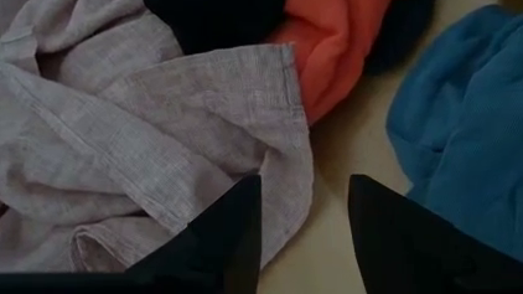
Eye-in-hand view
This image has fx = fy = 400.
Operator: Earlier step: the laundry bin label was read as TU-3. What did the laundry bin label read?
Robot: TU-3
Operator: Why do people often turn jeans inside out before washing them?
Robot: It helps keep the outside colour from fading.
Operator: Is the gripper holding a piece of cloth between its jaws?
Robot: No, there is an open gap between the jaws with no cloth gripped in it.
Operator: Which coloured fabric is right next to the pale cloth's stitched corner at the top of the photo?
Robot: The bright orange fabric
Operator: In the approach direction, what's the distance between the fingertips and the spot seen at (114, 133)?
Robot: 10.3cm.
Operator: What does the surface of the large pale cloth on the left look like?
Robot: It has a fine woven, slightly streaky texture with stitched seams and wrinkles.
